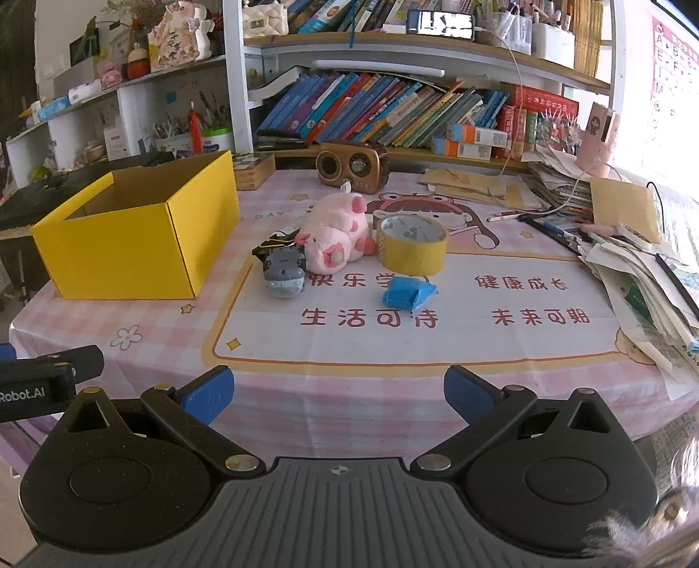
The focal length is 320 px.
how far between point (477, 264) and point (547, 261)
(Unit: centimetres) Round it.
12 cm
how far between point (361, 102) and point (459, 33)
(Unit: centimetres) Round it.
30 cm
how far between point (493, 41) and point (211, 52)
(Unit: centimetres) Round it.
65 cm
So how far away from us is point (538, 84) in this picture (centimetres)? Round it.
72 cm
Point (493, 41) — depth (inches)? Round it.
19 in
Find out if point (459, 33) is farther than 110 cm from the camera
no
